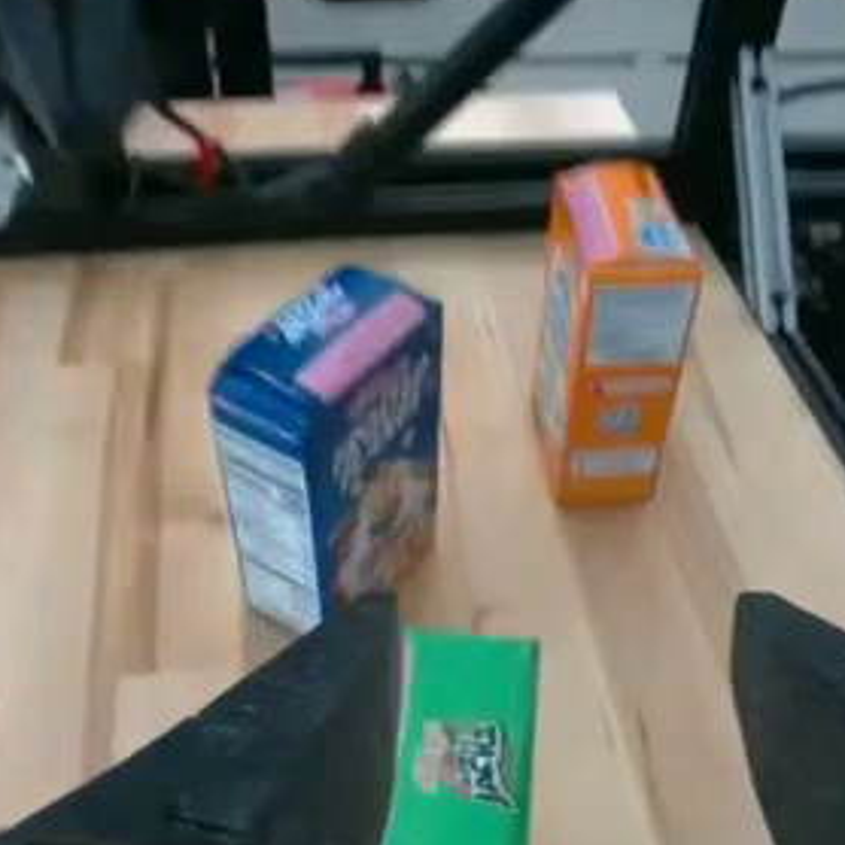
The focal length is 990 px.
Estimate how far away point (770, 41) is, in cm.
53.3
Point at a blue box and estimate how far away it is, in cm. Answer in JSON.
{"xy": [326, 396], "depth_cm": 29.0}
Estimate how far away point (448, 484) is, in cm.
43.6
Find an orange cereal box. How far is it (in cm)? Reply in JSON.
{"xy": [624, 269], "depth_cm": 35.0}
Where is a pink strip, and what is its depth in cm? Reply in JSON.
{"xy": [372, 335], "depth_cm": 30.9}
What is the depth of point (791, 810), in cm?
9.0
